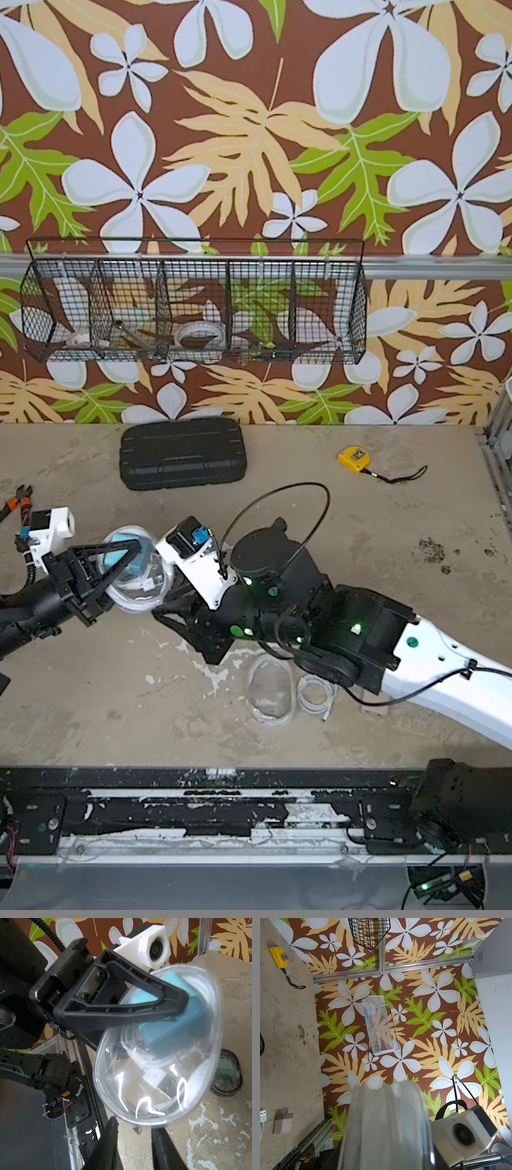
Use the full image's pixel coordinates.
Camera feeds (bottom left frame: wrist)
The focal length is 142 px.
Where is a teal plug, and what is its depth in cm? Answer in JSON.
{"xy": [178, 1029], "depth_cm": 8.2}
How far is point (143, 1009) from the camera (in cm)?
8.9
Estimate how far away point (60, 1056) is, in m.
0.382
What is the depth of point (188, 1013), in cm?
8.2
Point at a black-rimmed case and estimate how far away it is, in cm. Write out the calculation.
Pixel: (225, 1077)
Endpoints: (223, 1097), (235, 1055)
Size in the image = √((235 - 223)² + (1097 - 1055)²) = 44 px
Actual size ≈ 9.9 cm
Depth = focal length · actual size / size in the image = 142 · 9.9 / 44 = 31.9 cm
